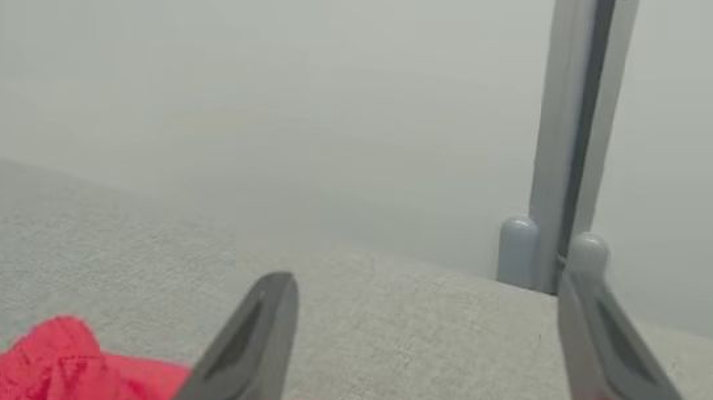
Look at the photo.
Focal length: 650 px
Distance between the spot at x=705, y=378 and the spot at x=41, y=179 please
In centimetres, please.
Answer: 46.4
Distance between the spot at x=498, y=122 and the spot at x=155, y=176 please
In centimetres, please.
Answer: 49.0
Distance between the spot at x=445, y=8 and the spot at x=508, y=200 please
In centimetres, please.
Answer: 20.3
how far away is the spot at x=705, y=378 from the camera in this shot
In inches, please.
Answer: 11.5
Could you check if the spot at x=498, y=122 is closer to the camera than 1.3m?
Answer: yes
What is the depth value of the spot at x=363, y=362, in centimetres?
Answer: 29.7
